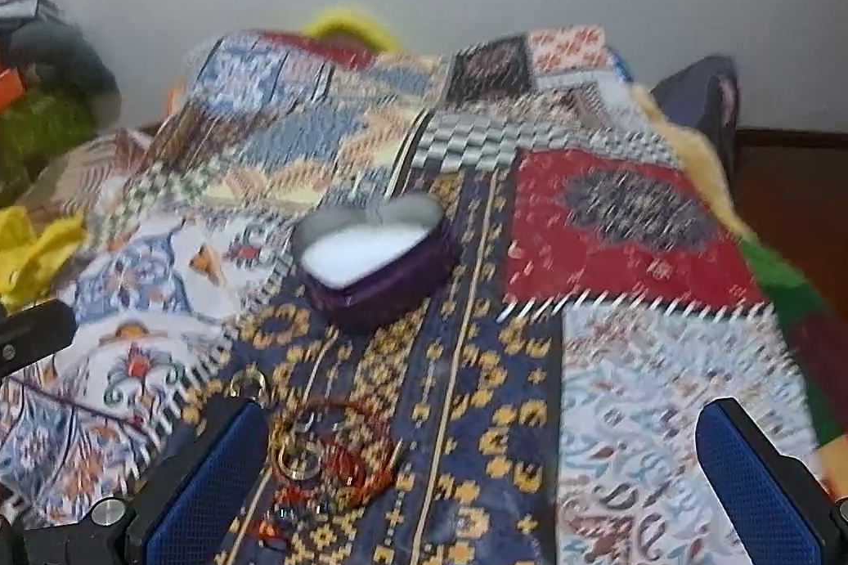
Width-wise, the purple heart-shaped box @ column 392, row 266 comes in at 8.7 cm.
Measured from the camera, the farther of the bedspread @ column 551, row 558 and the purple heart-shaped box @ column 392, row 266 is the purple heart-shaped box.
